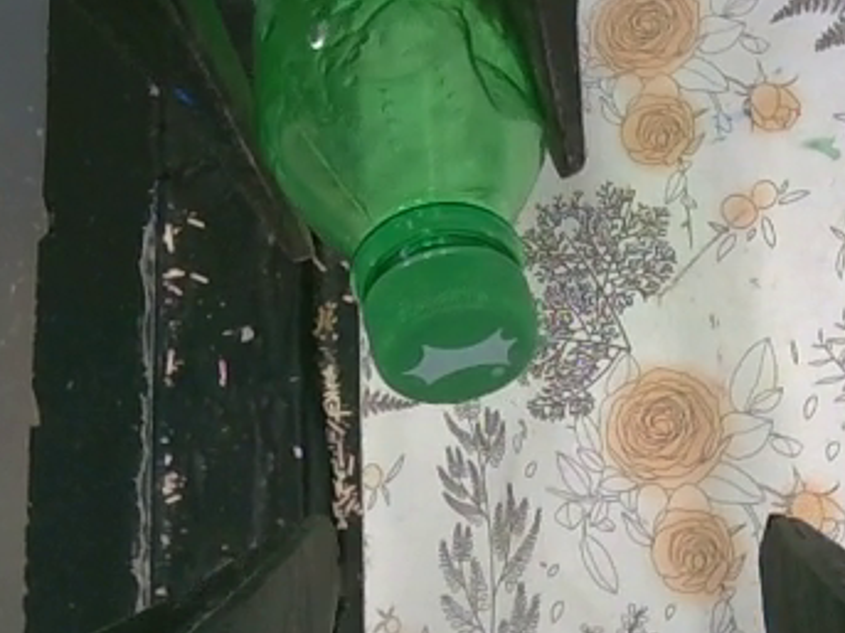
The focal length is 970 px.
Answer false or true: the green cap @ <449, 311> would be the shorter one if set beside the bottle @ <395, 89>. True.
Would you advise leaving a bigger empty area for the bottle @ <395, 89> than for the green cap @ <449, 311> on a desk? Yes.
